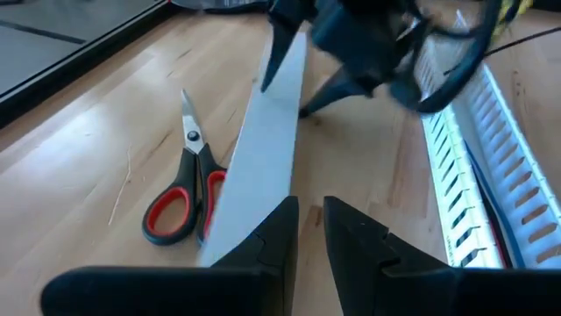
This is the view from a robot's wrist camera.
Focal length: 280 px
Estimate how far from the lens the surface at [227, 94] is. Report lengths in m.
=> Maybe 0.327 m.
Tell me the distance from the viewpoint to the surface at [340, 272]. Report lengths in m.
=> The depth is 0.083 m.
How far from the camera would you say the surface at [26, 108] is? Report lengths in m.
=> Somewhere near 0.308 m.
What's the depth of the surface at [256, 38] in this frame? Report lengths in m.
=> 0.418 m, roughly.
Kindly provide the distance between the surface at [256, 38] and the surface at [26, 108]. Report lengths in m.
=> approx 0.293 m
